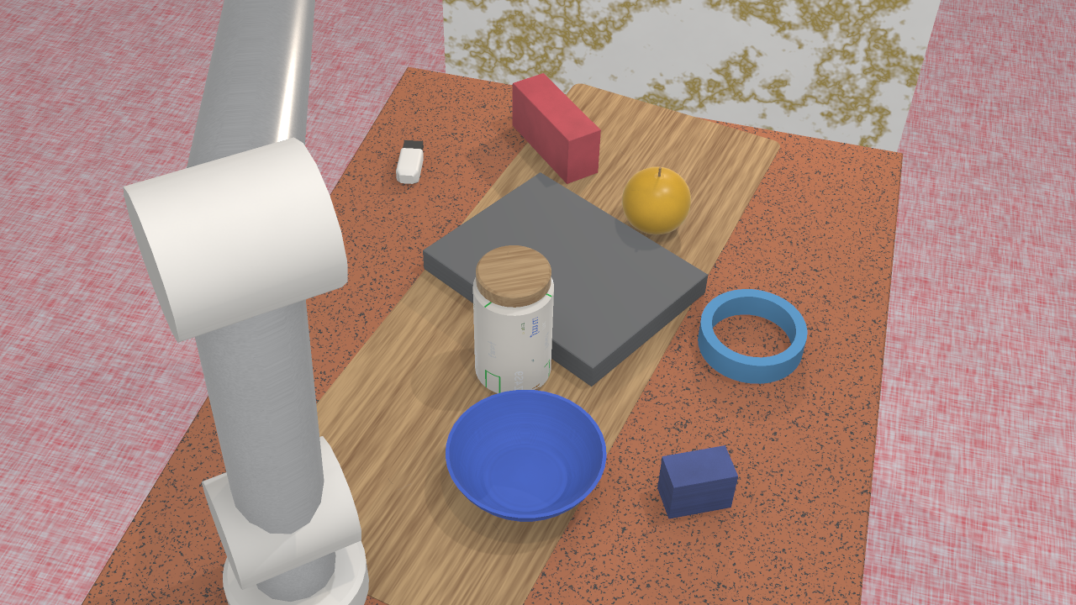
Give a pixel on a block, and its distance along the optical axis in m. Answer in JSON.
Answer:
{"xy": [556, 128], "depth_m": 1.247}

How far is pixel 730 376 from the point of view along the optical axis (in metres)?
1.086

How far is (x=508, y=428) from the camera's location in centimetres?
102.5

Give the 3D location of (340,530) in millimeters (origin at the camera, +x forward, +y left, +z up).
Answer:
(835, 136, -157)

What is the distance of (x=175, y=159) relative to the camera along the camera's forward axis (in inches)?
94.30

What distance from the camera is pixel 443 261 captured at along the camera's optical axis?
1.149 metres

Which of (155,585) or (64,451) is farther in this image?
(64,451)

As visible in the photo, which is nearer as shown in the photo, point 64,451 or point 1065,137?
point 64,451

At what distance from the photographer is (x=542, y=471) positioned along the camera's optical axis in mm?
1005

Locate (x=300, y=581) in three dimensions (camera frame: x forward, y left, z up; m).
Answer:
(0.867, 0.169, -0.199)

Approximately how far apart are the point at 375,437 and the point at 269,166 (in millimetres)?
478

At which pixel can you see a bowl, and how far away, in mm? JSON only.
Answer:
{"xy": [525, 455], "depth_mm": 1017}

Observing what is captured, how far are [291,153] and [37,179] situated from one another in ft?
6.387

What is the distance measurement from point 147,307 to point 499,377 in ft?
4.079

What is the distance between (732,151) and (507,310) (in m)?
0.438

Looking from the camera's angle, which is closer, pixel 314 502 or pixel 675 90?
pixel 314 502

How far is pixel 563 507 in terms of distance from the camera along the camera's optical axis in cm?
93.8

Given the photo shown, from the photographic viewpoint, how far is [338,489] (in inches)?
32.63

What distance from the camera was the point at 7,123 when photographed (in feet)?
8.086
